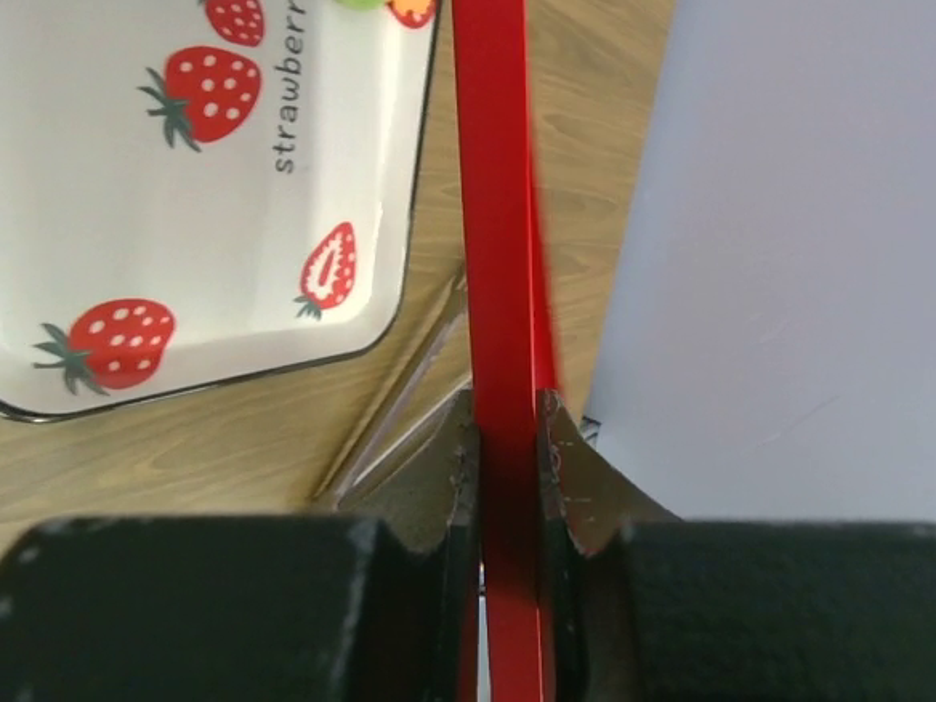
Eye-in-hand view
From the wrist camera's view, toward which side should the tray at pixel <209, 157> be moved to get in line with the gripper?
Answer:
right
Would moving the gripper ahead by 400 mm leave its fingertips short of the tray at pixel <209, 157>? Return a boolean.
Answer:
false
